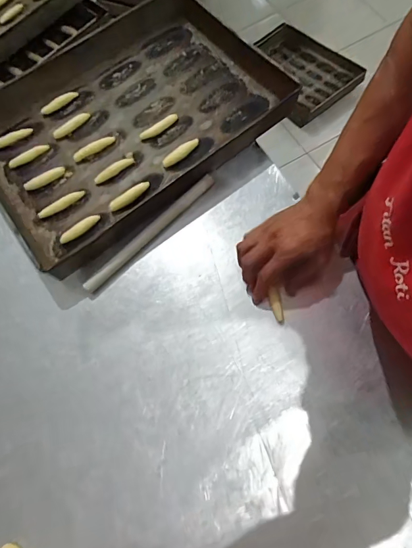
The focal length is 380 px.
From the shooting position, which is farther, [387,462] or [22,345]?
[22,345]

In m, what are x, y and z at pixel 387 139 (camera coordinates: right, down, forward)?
(0.222, -0.165, 0.456)

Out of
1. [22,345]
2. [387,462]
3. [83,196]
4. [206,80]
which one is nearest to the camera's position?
[387,462]

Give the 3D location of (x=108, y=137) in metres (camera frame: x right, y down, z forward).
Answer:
(-0.176, -0.248, 0.666)

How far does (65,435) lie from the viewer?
1.755ft

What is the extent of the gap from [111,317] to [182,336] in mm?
114

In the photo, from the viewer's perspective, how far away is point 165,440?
523mm

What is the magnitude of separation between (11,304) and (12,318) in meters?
0.022

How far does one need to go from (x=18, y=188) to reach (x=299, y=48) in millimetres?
1646

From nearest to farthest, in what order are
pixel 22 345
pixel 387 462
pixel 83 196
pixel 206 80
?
1. pixel 387 462
2. pixel 22 345
3. pixel 83 196
4. pixel 206 80

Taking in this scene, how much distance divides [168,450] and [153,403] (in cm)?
6.3

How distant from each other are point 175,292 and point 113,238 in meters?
0.136

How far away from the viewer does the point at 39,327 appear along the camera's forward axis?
585 mm

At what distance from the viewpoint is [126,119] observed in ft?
2.228

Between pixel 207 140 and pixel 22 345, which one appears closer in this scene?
pixel 22 345

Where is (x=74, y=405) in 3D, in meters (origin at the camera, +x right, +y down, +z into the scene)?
(-0.185, 0.185, 0.547)

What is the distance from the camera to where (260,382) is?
540 mm

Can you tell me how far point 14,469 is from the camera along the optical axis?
0.527m

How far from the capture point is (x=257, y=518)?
0.488 m

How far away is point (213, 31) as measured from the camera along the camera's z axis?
27.85 inches

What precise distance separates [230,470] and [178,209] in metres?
0.386

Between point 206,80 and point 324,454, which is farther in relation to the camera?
point 206,80

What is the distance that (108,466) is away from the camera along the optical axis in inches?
20.43
